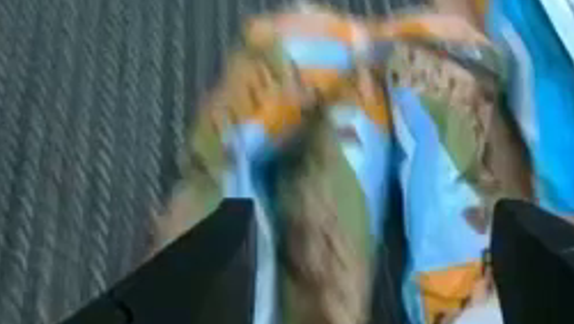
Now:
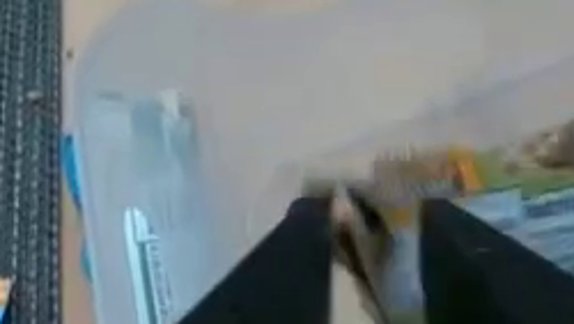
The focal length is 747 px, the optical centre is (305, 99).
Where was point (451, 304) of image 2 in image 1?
on the gripper
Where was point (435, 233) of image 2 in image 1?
on the gripper
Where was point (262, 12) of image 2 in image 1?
out of view
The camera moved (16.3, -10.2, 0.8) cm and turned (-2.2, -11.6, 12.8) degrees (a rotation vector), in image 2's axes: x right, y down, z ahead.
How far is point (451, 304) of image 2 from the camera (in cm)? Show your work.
Same point in image 1: it moves with the camera, so can't triangulate
Estimated depth ≈ 8.7 cm
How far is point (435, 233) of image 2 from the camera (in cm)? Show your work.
Same point in image 1: it moves with the camera, so can't triangulate
Estimated depth ≈ 9.3 cm
